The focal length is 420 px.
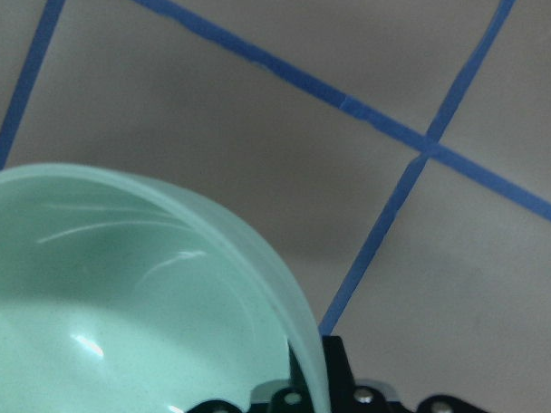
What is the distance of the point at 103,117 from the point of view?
10.29 inches

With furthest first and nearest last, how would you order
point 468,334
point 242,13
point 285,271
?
point 468,334 > point 242,13 > point 285,271

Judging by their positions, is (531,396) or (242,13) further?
(531,396)

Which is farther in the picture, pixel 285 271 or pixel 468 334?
pixel 468 334

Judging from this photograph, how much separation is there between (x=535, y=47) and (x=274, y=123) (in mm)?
162

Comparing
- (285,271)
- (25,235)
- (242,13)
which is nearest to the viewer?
(25,235)

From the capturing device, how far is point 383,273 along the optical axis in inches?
10.76

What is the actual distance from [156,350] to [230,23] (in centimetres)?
18.6

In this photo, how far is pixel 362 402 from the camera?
0.358 feet

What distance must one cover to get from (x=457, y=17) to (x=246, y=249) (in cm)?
19.3

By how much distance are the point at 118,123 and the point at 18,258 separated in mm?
116

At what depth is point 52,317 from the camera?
0.578 ft

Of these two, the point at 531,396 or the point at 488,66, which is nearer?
the point at 488,66

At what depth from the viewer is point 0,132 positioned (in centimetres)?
26.5

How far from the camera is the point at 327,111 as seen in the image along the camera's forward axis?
258 millimetres

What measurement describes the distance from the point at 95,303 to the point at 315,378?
0.105 meters

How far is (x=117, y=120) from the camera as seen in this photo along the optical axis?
10.29 inches

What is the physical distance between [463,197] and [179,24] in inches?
8.02

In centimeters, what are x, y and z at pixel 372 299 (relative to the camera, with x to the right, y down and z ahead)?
(6.4, 6.2, 27.6)

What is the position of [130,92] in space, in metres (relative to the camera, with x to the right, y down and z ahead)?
(-0.088, -0.069, 0.258)

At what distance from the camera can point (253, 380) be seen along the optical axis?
6.86 inches

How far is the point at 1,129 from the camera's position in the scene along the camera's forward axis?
26.4 centimetres

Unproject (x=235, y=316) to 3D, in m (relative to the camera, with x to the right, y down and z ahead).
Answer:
(-0.017, 0.047, 0.177)
